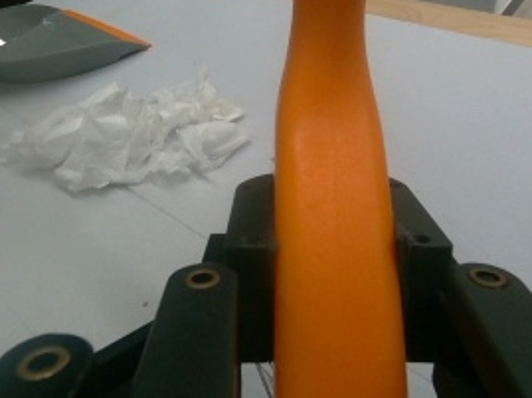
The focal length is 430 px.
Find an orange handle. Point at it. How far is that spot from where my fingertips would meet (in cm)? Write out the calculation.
Where the fingertips would meet: pixel (314, 210), depth ≈ 11.2 cm
Orange handle: pixel (341, 355), depth ≈ 7.0 cm
Ahead = object depth - fingertip depth = 7.0 - 11.2 = -4.2 cm
Right of the fingertips ≈ 0.1 cm
Down from the fingertips ≈ 2.1 cm
Distance = sqrt(ahead^2 + right^2 + down^2) = sqrt((-4.2)^2 + 0.1^2 + 2.1^2) = 4.7 cm
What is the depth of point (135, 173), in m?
0.291
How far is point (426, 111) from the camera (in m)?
0.309
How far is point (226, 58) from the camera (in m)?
0.396
